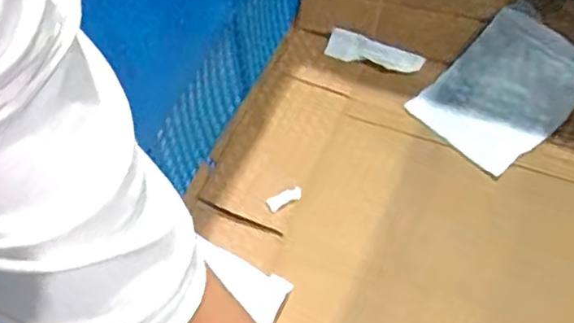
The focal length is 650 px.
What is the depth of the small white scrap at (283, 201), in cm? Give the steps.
Opposite edges: (267, 208), (302, 190)
Real span ~ 3.9 cm
Span in pixels = sqrt((302 - 267)**2 + (208 - 190)**2) = 39 px
Distance = focal length * real span / span in pixels = 650 * 3.9 / 39 = 65.0 cm
